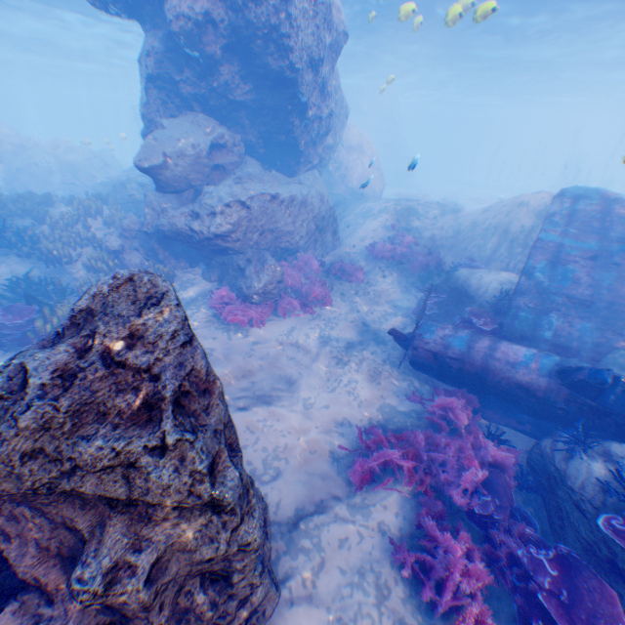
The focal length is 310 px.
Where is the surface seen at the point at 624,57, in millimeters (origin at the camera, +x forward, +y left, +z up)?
(26750, -26708, 21860)

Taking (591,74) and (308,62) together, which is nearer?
(308,62)

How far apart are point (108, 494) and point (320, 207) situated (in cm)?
1218

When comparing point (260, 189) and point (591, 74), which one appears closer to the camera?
point (260, 189)

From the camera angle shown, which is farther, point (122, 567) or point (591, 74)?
point (591, 74)

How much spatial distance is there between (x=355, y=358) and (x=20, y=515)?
7470 mm

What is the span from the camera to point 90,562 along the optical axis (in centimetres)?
225

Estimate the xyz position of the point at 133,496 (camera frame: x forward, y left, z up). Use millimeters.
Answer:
(2336, 1340, -1376)

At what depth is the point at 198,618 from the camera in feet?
9.18

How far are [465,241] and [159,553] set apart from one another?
14311 mm

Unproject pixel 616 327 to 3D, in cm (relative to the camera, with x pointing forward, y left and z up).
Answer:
(741, -721, -36)

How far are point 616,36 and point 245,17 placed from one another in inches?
1162

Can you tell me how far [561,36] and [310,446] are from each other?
3385cm

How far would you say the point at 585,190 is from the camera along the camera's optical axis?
9.34 metres

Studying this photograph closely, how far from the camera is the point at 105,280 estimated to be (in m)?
2.57

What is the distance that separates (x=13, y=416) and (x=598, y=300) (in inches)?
427

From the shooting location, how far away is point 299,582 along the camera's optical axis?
13.9 ft

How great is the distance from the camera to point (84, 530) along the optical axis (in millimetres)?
2381

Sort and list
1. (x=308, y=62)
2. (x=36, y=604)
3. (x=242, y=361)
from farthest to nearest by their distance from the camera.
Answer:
(x=308, y=62) → (x=242, y=361) → (x=36, y=604)

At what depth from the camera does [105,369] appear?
2391 mm

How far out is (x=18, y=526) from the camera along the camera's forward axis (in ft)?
8.19

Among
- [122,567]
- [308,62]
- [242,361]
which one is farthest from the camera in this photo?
[308,62]

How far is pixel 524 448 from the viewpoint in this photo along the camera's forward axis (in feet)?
22.1
